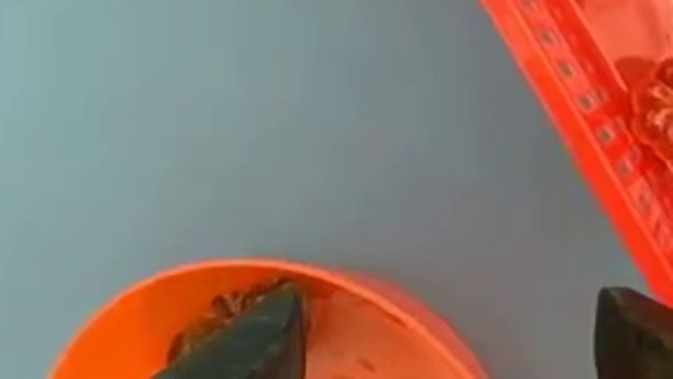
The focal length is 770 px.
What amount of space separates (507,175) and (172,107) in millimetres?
92

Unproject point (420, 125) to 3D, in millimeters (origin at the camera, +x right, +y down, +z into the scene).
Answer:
(21, -16, 192)

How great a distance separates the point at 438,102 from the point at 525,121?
22 mm

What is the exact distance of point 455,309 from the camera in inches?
7.58

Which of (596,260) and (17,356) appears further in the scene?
(17,356)

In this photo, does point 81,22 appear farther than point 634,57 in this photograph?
Yes

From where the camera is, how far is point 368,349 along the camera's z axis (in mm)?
197

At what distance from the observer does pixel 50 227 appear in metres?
0.228

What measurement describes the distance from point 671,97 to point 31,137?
174 millimetres

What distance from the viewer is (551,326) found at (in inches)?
7.29

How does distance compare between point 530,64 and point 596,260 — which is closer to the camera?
point 530,64

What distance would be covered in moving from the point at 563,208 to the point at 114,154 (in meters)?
0.124

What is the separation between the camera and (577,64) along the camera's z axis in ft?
0.515

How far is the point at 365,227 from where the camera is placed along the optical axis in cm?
19.8

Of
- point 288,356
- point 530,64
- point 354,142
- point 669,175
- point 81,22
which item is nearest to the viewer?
point 288,356

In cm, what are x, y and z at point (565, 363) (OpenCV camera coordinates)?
(5.7, 4.3, 18.5)

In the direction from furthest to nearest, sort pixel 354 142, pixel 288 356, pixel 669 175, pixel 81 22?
pixel 81 22, pixel 354 142, pixel 669 175, pixel 288 356

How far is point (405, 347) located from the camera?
0.194 metres

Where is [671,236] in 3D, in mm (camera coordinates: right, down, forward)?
(65, 9, 145)

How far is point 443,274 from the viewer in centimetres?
19.3

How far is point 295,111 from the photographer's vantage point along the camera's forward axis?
0.202m

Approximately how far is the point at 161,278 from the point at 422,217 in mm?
67

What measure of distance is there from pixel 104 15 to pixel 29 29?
25mm
